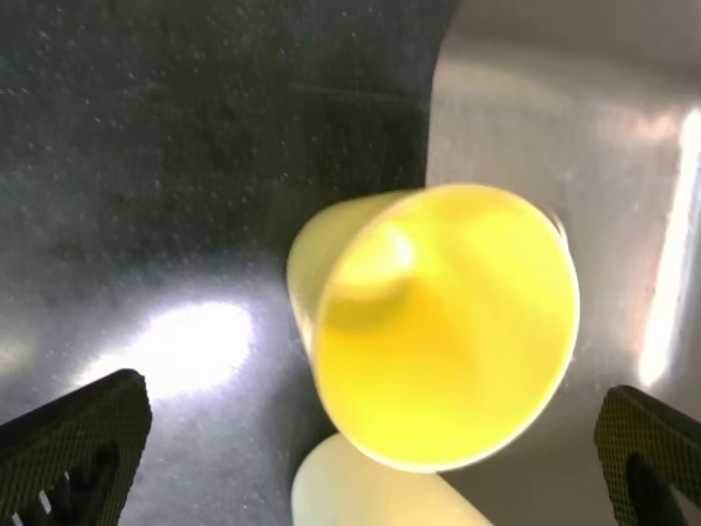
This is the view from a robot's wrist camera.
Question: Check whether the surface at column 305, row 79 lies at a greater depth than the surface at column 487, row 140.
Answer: No.

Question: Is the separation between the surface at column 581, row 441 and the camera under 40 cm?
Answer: Yes.

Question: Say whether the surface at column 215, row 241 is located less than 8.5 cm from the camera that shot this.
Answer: No.

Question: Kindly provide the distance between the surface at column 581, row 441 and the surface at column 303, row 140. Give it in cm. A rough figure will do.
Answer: About 23 cm.

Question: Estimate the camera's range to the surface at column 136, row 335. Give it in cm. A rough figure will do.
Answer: About 18 cm.

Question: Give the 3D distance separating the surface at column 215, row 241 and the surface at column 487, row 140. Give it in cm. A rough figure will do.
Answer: About 13 cm.

